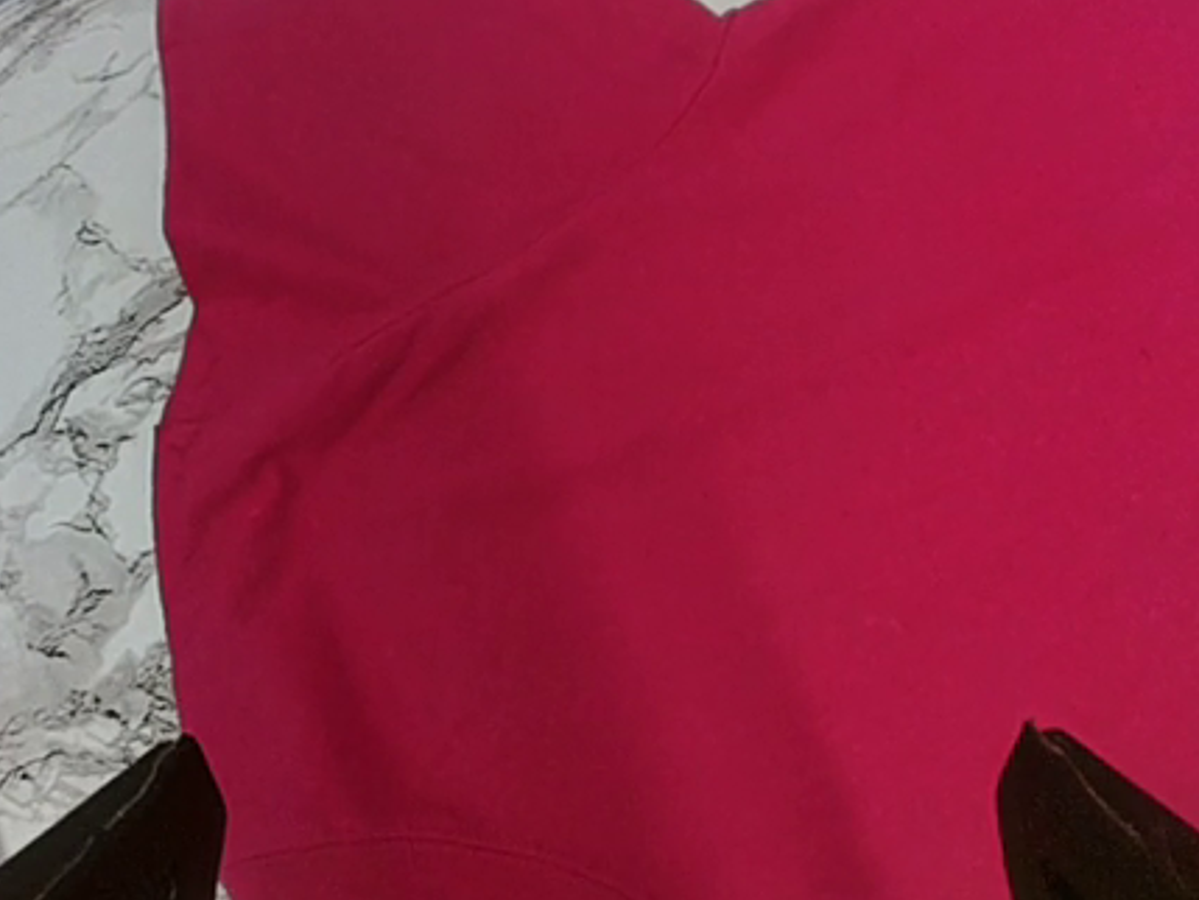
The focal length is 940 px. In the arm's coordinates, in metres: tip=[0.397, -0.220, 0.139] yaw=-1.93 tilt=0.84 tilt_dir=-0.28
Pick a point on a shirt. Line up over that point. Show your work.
Shirt: pixel (809, 409)
Where the gripper would land: (664, 746)
Offset right in the picture ≈ 0.039 m
Offset up in the picture ≈ 0.082 m
Picture right, in the arm's axes = (cos(yaw), sin(yaw)) = (cos(-1.93), sin(-1.93)) = (-0.352, -0.936)
Picture up, in the arm's axes = (-sin(yaw), cos(yaw)) = (0.936, -0.352)
Move = offset right · picture right + offset up · picture up = 0.039 · (-0.352, -0.936) + 0.082 · (0.936, -0.352) = (0.063, -0.065) m
Target = tip + move = (0.397, -0.220) + (0.063, -0.065) = (0.460, -0.285) m
Length of the move = √(0.063² + (-0.065)²) = 0.091 m
Lined up already (within 0.02 m)? 0.091 ≥ 0.02, so no
